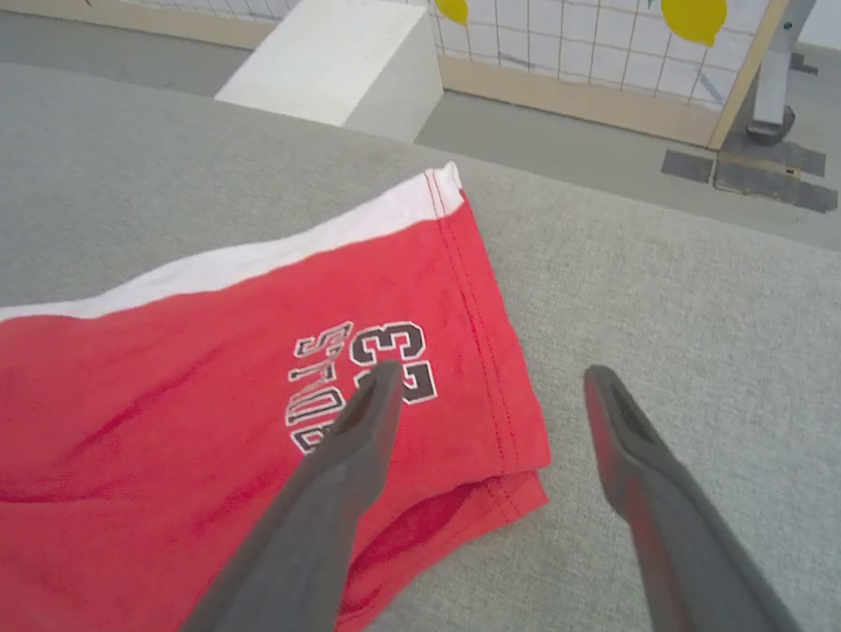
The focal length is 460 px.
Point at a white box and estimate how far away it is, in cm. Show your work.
Location: (337, 60)
Opposite edges: (264, 40), (441, 80)
Size in pixels = √((441 - 264)² + (80 - 40)²) = 181 px
Real size ≈ 28.3 cm
Distance from the camera = focal length · real size / size in pixels = 460 · 28.3 / 181 = 71.9 cm
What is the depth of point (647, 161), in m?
0.706
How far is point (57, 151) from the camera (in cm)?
30.0
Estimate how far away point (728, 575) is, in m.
0.062
